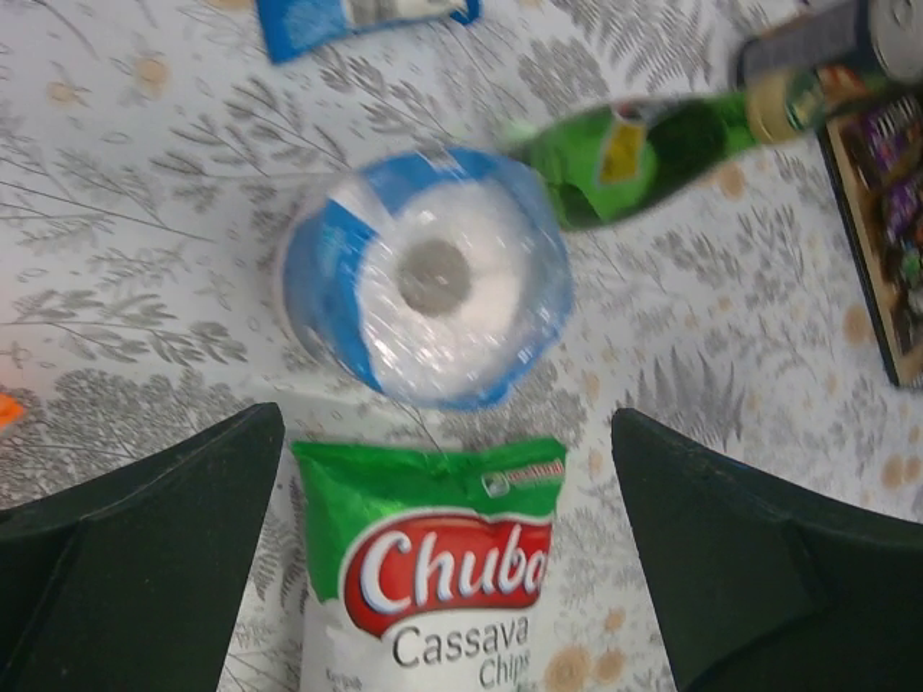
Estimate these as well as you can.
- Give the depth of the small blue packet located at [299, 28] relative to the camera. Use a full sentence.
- The camera sees the small blue packet located at [299, 28] at a depth of 298 mm.
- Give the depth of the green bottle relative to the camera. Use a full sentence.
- The camera sees the green bottle at a depth of 279 mm.
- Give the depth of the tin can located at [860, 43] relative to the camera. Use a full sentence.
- The camera sees the tin can located at [860, 43] at a depth of 369 mm.
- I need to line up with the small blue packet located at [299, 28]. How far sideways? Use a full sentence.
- For the fingers to line up with the small blue packet located at [299, 28], the hand should shift 81 mm to the left.
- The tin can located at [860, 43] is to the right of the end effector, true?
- Yes.
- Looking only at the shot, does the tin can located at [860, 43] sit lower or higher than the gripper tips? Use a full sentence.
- The tin can located at [860, 43] is higher in the shot.
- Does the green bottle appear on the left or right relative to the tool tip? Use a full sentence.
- Relative to my fingers, the green bottle is on my right.
